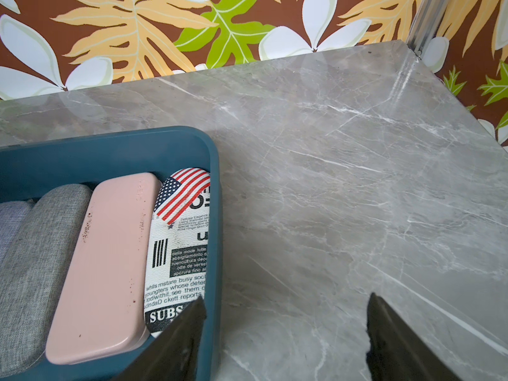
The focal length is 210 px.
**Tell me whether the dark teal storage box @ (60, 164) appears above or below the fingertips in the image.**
above

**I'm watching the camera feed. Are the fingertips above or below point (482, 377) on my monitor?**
above

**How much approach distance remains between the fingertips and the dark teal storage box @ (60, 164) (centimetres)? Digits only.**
16.0

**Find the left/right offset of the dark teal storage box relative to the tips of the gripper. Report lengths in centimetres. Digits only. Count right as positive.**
-24.7

